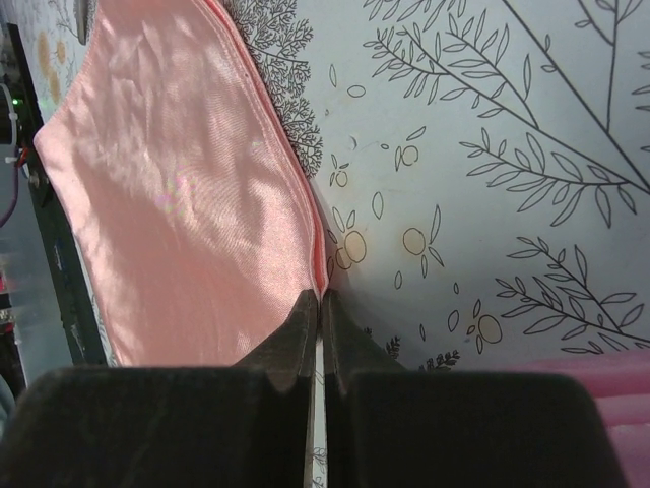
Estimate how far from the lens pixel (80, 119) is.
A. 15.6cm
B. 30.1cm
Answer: B
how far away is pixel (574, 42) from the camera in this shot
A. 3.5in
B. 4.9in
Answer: A
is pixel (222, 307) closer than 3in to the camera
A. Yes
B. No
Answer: B
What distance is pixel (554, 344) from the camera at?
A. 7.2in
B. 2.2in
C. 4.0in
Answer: C
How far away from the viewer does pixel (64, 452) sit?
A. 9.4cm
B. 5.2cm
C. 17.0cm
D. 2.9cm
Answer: D
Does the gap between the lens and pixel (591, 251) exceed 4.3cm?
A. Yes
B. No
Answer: A
